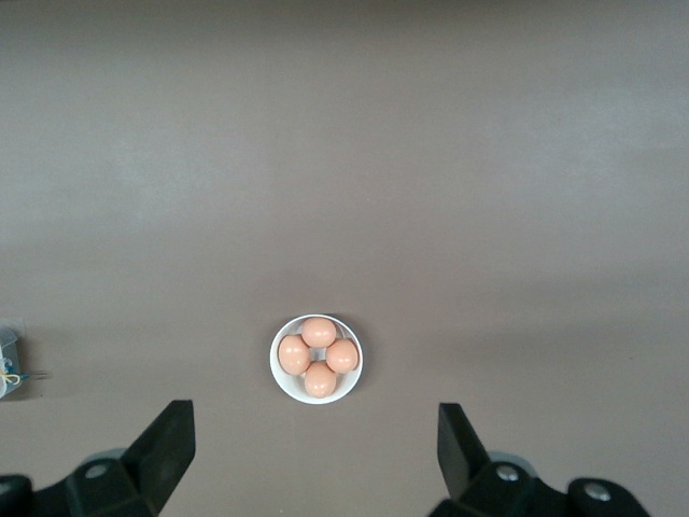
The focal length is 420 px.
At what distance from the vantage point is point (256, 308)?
57.3cm

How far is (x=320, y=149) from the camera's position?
54.4 centimetres

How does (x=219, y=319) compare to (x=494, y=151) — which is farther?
(x=219, y=319)

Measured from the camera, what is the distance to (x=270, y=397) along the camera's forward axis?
0.587 m

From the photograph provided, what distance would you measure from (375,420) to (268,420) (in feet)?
0.497

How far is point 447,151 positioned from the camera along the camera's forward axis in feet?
1.769

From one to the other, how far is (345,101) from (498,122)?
0.200 meters

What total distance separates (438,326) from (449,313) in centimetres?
2.3

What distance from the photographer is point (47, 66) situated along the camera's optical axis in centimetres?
54.3

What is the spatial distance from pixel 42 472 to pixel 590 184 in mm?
875

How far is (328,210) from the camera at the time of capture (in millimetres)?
554

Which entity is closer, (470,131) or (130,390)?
(470,131)

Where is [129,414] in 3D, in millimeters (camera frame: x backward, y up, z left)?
(-598, -223, 315)

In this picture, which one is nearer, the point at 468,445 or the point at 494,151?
the point at 468,445

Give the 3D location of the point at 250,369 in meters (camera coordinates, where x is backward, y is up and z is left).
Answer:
(-0.583, -0.154, 0.136)

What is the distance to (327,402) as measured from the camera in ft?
1.775

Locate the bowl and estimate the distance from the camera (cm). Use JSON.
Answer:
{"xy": [317, 359], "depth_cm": 55.2}

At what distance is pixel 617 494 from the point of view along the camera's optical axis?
0.093 m
